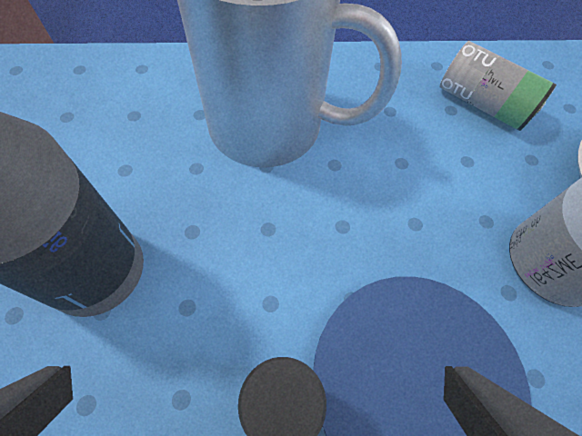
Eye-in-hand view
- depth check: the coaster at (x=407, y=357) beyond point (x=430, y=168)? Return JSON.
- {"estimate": false}
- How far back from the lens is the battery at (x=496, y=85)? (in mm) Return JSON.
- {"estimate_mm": 240}
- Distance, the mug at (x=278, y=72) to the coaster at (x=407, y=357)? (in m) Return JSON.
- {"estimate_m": 0.149}
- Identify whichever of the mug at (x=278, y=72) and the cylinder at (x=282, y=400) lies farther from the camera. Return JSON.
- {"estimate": "mug"}
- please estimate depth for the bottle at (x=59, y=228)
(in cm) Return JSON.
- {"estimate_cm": 13.2}
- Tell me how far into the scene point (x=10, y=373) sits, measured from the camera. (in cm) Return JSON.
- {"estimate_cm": 18.1}
